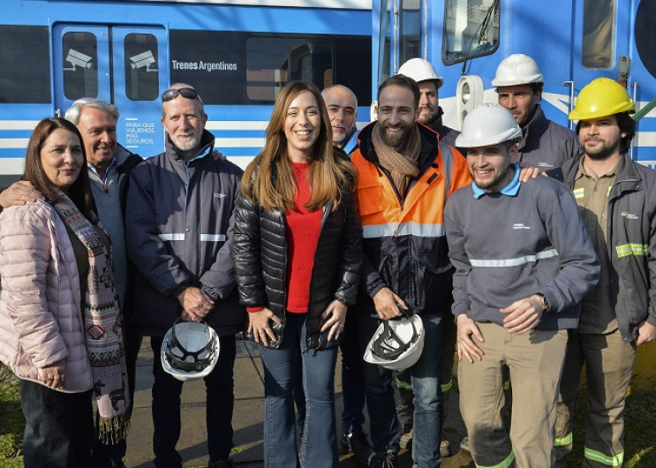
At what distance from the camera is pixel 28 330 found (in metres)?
2.78

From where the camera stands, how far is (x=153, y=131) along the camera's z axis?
8.52 metres

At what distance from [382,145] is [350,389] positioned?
151 centimetres

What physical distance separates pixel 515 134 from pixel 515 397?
1180 millimetres

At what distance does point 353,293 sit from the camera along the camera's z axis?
326 centimetres

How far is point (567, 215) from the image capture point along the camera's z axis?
2932 millimetres

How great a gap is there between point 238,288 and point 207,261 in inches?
13.4

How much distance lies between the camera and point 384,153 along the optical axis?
132 inches

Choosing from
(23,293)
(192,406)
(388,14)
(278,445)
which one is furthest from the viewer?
(388,14)

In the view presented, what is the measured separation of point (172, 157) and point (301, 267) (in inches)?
36.9

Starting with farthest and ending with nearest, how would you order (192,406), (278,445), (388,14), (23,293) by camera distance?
(388,14), (192,406), (278,445), (23,293)

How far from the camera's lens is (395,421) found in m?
3.60

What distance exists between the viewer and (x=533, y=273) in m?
2.98

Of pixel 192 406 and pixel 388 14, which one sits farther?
pixel 388 14

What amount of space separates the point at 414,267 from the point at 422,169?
0.50m

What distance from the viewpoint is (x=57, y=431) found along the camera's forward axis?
2.97 meters

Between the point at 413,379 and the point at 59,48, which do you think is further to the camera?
the point at 59,48

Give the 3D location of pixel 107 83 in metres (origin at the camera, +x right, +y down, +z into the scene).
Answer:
(-2.73, -1.86, 8.39)

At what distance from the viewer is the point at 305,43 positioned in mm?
8852

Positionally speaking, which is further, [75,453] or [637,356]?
[637,356]

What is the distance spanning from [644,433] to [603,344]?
1.40 meters

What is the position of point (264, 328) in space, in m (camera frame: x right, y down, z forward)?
(-0.30, 0.45, 3.21)

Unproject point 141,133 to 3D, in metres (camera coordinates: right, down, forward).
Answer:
(-2.33, -1.25, 8.49)
